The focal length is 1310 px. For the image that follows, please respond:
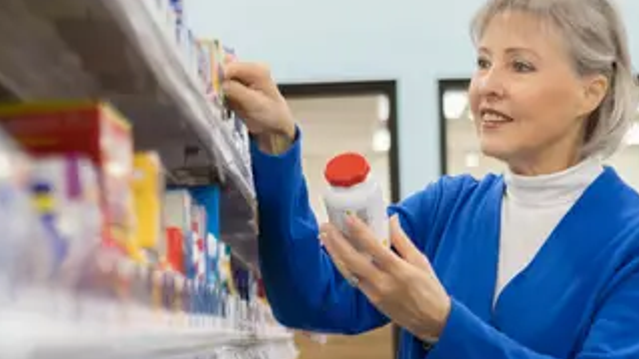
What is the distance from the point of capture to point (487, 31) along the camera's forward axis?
7.50 ft

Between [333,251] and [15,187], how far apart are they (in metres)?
1.19

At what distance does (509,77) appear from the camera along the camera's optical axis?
2.23 m

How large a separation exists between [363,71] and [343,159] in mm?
5807

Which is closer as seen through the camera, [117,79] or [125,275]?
[125,275]

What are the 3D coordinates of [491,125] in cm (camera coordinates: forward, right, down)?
(226, 30, -9)

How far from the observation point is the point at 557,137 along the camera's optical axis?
229 cm

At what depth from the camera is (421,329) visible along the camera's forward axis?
77.1 inches

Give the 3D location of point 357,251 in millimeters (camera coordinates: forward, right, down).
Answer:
(1898, 55, 105)

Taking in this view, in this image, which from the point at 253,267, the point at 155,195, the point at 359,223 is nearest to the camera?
the point at 155,195

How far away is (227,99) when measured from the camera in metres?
2.15

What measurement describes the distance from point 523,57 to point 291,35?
5.51 meters

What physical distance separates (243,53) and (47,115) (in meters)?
6.55

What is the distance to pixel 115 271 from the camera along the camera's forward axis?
990 millimetres

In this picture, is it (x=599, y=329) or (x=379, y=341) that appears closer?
(x=599, y=329)

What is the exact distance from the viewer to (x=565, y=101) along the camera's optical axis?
7.35 feet

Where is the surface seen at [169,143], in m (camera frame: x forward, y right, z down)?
(1.94, -0.22, -0.05)

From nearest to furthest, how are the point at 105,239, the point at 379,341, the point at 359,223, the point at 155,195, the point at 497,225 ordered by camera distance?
the point at 105,239 → the point at 155,195 → the point at 359,223 → the point at 497,225 → the point at 379,341

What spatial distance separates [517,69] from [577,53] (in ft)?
0.34

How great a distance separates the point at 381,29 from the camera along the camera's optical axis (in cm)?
771

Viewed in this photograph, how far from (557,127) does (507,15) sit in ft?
0.69

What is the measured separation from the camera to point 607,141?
2.34 m
